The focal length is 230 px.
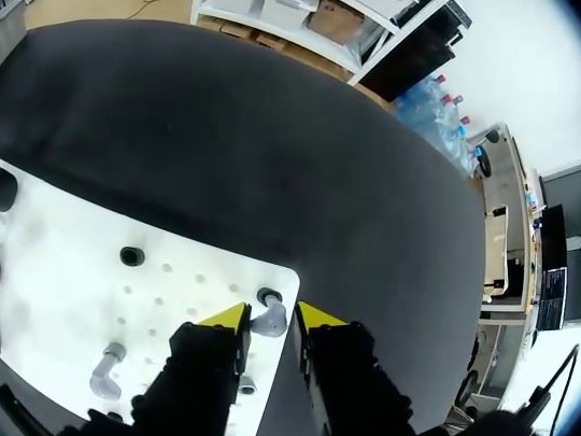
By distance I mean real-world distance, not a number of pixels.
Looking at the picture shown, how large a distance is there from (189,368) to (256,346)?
62 mm

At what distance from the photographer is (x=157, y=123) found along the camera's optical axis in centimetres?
12.6

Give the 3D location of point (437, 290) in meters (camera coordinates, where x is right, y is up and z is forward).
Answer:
(0.169, -0.081, 0.211)

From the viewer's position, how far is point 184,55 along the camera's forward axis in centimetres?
14.2

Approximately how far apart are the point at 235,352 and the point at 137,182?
11.2 cm

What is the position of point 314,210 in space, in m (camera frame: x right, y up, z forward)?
(0.017, 0.005, 0.162)

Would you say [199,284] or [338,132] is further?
[338,132]

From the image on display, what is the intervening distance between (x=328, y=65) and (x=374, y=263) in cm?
158.5

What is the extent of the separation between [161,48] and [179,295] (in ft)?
0.66

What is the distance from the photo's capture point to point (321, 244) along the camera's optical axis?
15.9 cm

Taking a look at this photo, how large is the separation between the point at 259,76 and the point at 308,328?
0.615 ft

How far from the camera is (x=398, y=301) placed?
18.2 centimetres

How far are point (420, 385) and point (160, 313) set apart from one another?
0.930 feet

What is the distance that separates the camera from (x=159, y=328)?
0.10 meters

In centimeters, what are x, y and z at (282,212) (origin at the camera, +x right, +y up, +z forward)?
(-0.5, 0.4, 15.1)

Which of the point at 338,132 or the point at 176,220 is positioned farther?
the point at 338,132

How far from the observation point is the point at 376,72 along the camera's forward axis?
49.04 inches

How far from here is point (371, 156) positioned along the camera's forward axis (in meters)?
0.20

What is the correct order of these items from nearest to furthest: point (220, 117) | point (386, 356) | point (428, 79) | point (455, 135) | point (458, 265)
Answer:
point (220, 117), point (386, 356), point (458, 265), point (455, 135), point (428, 79)

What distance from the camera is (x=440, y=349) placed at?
20.5cm

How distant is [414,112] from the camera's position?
1291 mm

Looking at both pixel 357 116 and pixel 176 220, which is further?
pixel 357 116

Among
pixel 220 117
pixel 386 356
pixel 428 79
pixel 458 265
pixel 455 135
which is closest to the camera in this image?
pixel 220 117
